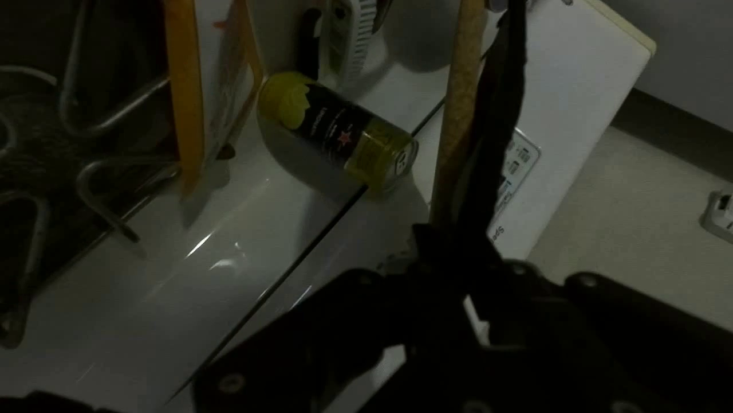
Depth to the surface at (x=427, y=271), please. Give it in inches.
The camera is 4.9 inches from the surface at (x=427, y=271).
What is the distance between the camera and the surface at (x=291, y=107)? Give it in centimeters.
I'd say 35.1 centimeters.
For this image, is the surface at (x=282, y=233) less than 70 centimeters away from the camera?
yes
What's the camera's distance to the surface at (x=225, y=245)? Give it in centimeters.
Roughly 38.6 centimeters.
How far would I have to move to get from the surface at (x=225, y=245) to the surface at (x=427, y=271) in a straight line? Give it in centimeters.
Best guess: 30.0 centimeters.
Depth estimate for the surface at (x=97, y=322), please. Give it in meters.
Maybe 0.338 meters.
